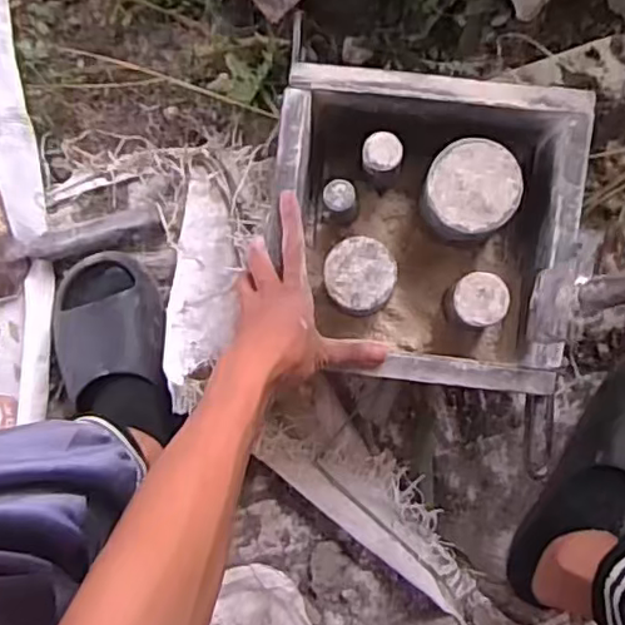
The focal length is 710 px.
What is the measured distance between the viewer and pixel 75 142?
72.2cm

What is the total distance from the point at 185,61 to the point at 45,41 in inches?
5.75

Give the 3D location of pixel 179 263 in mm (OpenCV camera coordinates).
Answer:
(-124, -45, 672)

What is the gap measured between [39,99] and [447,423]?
20.30 inches

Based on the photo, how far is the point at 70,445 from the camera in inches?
18.89

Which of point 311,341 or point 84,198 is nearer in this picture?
point 311,341

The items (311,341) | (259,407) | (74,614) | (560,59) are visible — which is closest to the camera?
(74,614)

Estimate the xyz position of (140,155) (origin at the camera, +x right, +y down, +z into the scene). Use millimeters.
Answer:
(-167, -152, 709)

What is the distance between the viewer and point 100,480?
456mm

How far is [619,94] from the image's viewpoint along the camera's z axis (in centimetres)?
68.0

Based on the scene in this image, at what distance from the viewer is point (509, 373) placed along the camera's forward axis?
56.0 centimetres

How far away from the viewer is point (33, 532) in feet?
1.15

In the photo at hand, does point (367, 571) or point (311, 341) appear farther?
point (367, 571)

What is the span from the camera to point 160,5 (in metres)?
0.72

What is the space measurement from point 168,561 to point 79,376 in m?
0.39

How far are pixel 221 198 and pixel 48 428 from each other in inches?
11.56

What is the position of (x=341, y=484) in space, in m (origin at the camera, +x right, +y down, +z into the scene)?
(0.028, 0.167, 0.679)

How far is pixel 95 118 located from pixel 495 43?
1.298 ft

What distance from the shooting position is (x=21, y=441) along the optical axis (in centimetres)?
44.0

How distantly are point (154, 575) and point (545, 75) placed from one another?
582 mm

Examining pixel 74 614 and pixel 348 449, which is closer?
pixel 74 614

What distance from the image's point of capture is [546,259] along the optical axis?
0.57 meters

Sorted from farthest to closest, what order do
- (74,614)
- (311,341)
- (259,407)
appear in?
(311,341) > (259,407) > (74,614)
